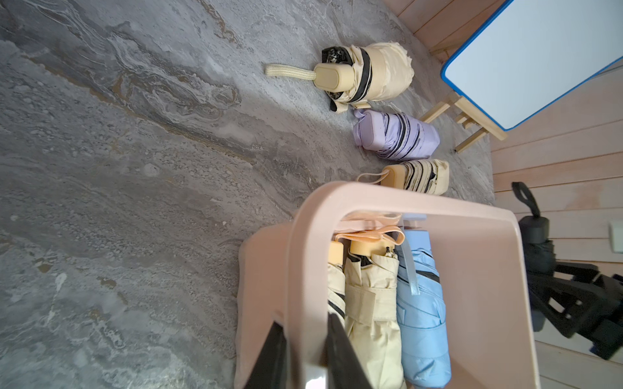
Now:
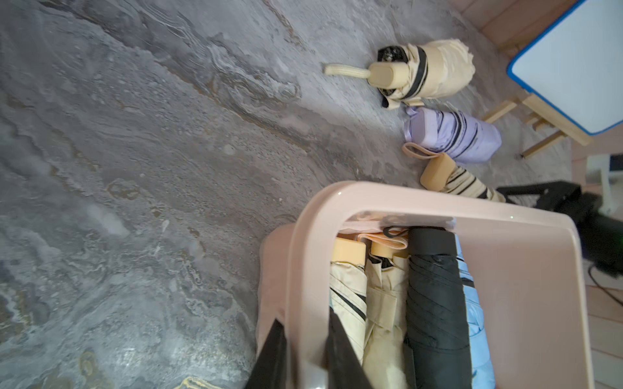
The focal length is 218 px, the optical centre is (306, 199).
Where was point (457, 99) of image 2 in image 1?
[399, 100]
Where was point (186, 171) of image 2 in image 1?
[88, 205]
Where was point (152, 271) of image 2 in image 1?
[44, 347]
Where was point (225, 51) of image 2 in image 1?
[136, 46]
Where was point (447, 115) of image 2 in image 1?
[392, 117]
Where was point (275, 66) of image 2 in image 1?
[206, 66]
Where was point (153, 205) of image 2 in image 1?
[39, 257]
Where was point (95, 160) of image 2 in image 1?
out of view
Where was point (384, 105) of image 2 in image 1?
[333, 108]
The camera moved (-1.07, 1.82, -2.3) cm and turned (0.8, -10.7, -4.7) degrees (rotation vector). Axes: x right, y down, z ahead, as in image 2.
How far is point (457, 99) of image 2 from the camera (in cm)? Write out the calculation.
Same point in image 1: (399, 100)
Lens distortion: small
Corrected for the turn = (399, 100) rotated by (-0.8, 10.7, 4.7) degrees = (460, 104)
Disparity in y = 104 − 99 = 5 px, too small to triangulate
Depth by eye ≈ 37.9 cm
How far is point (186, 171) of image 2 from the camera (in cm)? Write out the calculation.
Same point in image 1: (88, 205)
Lens distortion: small
Corrected for the turn = (88, 205) rotated by (-0.8, 10.7, 4.7) degrees = (157, 193)
Disparity in x = 157 − 186 = -29 px
Pixels from centre = 157 − 306 = -149 px
Depth = (focal length × move right − pixels from centre × move ahead) ÷ disparity = (218 × (-1.07) − (-149) × (-2.3)) ÷ (-29) = (-233.26 − 342.7) ÷ (-29) = -575.96 ÷ (-29) = 19.9 cm
